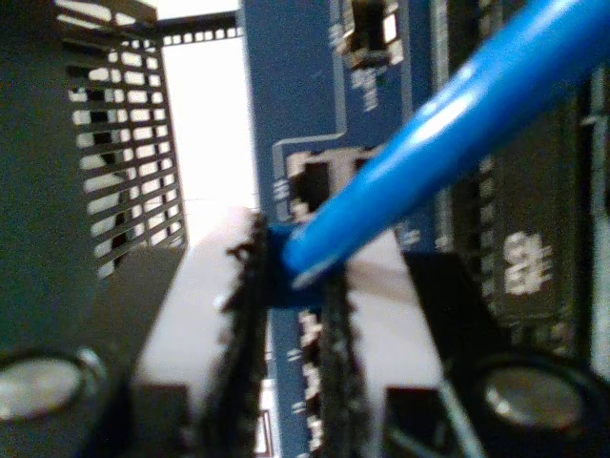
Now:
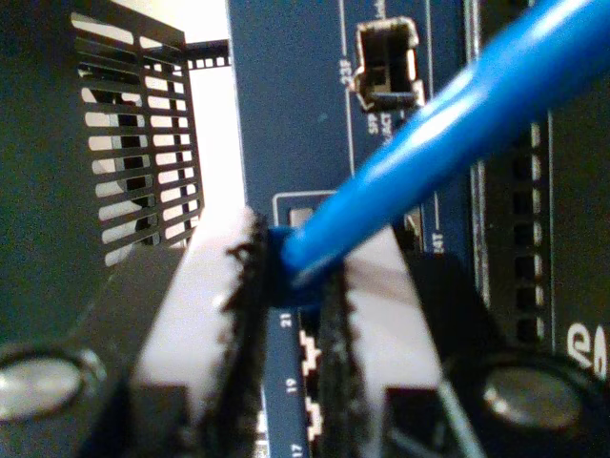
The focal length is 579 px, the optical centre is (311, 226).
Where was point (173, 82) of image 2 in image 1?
[147, 57]
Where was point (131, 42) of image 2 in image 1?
[108, 18]
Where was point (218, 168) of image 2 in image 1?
[192, 143]
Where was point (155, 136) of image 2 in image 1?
[133, 112]
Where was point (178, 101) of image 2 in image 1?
[152, 76]
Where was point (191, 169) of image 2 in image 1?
[166, 144]
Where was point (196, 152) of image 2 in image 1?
[170, 126]
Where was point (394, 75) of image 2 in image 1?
[375, 38]
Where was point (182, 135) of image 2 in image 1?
[156, 110]
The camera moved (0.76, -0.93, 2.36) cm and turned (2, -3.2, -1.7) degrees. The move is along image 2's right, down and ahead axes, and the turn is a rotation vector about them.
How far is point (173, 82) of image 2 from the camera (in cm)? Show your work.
In image 1: (147, 57)
Lens distortion: small
Without the rotation = (147, 57) rotated by (-2, 3.2, 1.7) degrees = (187, 77)
Shift in x = 187 − 173 = 14 px
Pixels from centre = 187 − 311 = -124 px
Depth = (focal length × move right − pixels from centre × move ahead) / shift = (579 × 0.76 − (-124) × 2.36) / 14 = (440.04 − (-292.64)) / 14 = 732.68 / 14 = 52.3 cm
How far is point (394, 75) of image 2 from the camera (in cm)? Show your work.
In image 1: (375, 38)
Lens distortion: small
Without the rotation = (375, 38) rotated by (-2, 3.2, 1.7) degrees = (412, 61)
Shift in x = 412 − 394 = 18 px
Pixels from centre = 412 − 311 = 101 px
Depth = (focal length × move right − pixels from centre × move ahead) / shift = (579 × 0.76 − 101 × 2.36) / 18 = (440.04 − 238.36) / 18 = 201.68 / 18 = 11.2 cm
